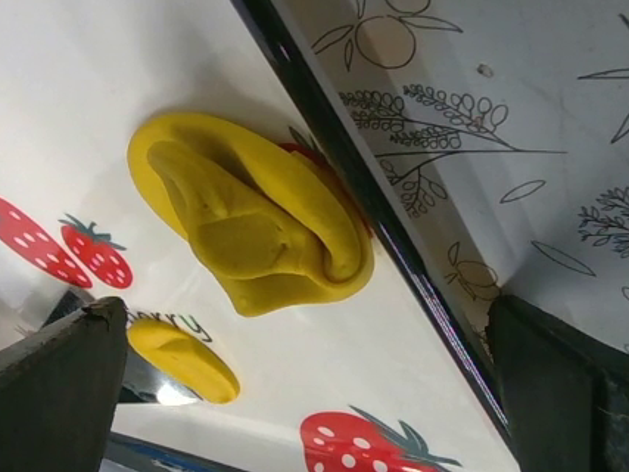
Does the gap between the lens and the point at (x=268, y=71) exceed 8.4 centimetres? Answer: yes
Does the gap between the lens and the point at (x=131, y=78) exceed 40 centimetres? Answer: no
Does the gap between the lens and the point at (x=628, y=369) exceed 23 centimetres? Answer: no
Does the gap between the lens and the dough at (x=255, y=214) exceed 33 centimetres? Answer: no
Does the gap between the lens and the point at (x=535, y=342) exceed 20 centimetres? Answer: no
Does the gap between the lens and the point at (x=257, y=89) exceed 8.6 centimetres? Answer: yes
